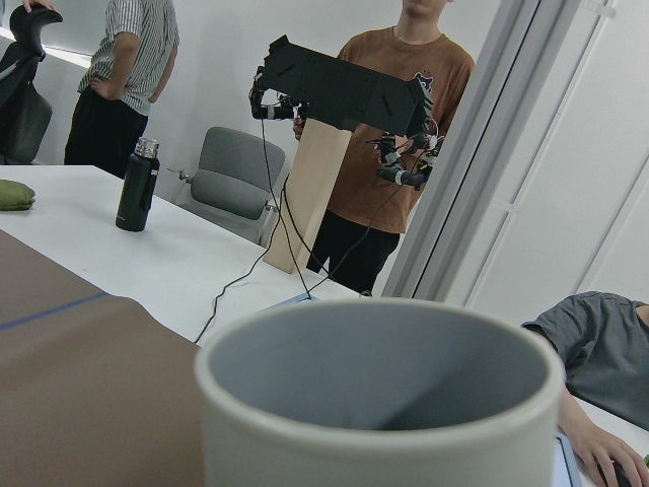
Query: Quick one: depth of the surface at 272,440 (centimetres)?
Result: That's 8.7 cm.
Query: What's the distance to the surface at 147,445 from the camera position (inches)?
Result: The depth is 17.5 in.
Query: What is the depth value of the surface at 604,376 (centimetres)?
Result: It's roughly 112.1 cm from the lens.
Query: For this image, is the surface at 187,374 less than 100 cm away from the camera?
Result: yes
